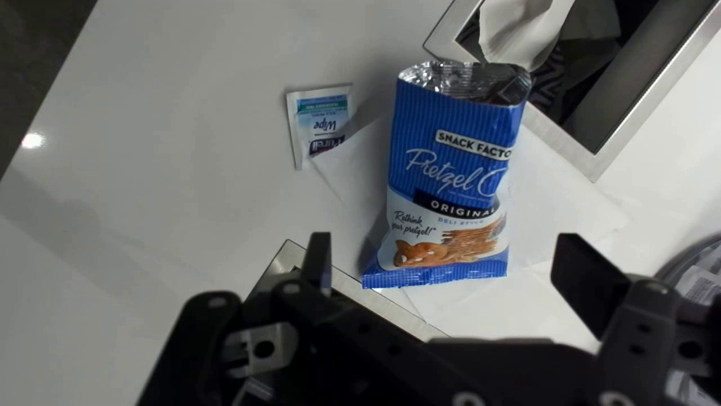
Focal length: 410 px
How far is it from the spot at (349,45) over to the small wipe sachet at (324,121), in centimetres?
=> 5.9
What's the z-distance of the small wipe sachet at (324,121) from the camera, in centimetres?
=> 31.7
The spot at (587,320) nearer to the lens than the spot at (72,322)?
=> yes
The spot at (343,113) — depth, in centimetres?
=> 31.7
